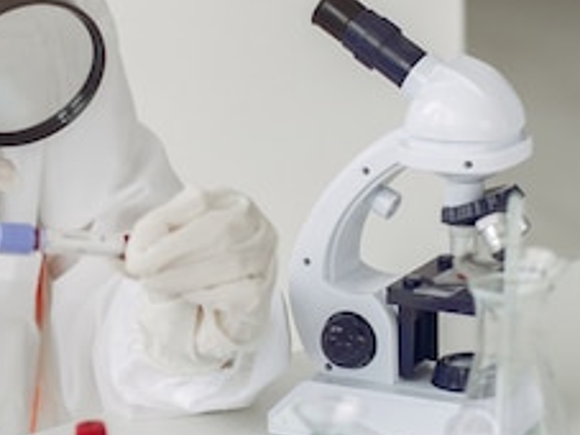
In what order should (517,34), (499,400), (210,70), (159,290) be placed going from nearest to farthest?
1. (499,400)
2. (159,290)
3. (210,70)
4. (517,34)

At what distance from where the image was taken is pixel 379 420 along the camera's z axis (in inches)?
60.3

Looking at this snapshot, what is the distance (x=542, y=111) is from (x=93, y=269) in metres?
3.70

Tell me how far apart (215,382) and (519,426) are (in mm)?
384

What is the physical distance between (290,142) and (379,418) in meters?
1.72

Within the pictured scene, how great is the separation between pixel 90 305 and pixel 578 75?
4160mm

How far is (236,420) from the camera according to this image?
1.60 metres

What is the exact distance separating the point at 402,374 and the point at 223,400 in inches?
5.9

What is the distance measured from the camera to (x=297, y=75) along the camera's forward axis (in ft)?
10.5

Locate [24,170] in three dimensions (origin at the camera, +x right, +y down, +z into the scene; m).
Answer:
(-0.26, -0.05, 1.83)

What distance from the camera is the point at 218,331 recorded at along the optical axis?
1552mm

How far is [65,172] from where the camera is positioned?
1862 mm

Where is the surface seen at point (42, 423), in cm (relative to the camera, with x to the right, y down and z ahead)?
(-24, 20, 186)

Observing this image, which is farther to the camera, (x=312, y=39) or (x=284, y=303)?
(x=312, y=39)

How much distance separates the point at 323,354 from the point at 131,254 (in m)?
0.24

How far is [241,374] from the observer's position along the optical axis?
1.60 meters

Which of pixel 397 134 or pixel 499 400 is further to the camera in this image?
pixel 397 134

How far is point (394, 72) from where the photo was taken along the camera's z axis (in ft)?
4.96

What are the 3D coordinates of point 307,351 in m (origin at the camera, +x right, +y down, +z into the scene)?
(0.01, 0.11, 1.63)

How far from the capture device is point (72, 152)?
1.86 metres

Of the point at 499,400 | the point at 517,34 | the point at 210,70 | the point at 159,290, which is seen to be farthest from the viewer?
the point at 517,34

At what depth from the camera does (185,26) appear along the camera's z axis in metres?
3.10

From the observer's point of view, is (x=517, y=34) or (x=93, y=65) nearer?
(x=93, y=65)
